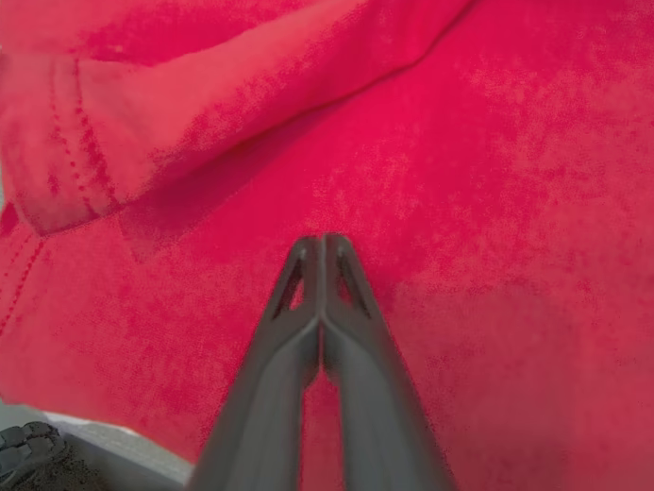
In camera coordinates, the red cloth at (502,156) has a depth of 5 in.
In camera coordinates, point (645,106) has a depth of 5 in.
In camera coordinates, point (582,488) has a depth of 5 in.
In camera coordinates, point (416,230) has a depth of 5 in.
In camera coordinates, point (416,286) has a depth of 5 in.
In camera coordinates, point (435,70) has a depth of 5 in.
